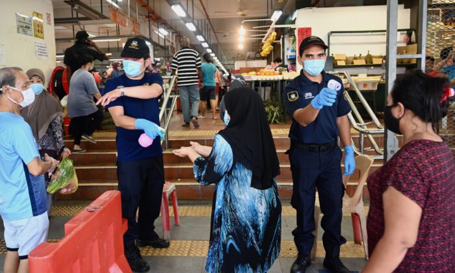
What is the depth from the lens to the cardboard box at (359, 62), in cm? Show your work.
Edge pixels: (352, 62), (365, 61)
True size across the line of sight ~ 32.0 cm
Size in the image = sqrt((365 - 352)**2 + (62 - 61)**2) = 13 px
Focal length ~ 350 px
Distance from the camera = focal length * true size / size in the image = 350 * 32.0 / 13 = 861.5 cm
